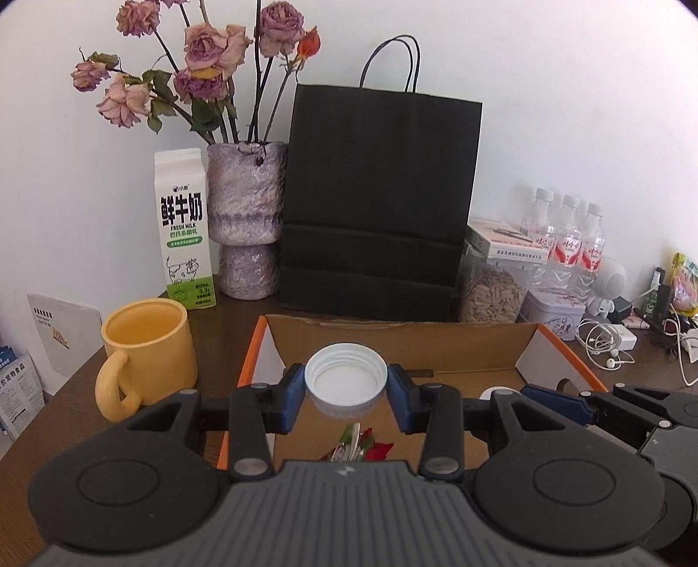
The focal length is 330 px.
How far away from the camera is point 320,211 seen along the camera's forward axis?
440 millimetres

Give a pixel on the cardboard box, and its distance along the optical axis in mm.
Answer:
(436, 345), 353 mm

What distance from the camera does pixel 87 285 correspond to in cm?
66.0

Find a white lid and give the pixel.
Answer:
(346, 380)

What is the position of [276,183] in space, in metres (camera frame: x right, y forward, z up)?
(-0.102, 0.444, 0.155)

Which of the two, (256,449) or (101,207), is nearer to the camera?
(256,449)

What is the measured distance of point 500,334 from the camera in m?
0.35

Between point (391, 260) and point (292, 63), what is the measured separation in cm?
29.1

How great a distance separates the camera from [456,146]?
0.38 m

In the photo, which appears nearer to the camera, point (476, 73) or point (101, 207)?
point (476, 73)

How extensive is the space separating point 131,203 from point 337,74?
48.7 cm

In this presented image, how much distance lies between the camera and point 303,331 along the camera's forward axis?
0.33 meters

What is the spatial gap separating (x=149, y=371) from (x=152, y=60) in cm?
59.4

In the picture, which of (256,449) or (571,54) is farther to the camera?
(571,54)

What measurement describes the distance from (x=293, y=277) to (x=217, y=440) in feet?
0.91

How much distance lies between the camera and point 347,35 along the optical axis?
0.42 meters

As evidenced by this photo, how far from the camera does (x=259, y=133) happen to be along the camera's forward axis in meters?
0.47

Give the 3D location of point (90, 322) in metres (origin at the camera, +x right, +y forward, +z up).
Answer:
(-0.722, 0.708, -0.086)

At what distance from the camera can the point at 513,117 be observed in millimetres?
448
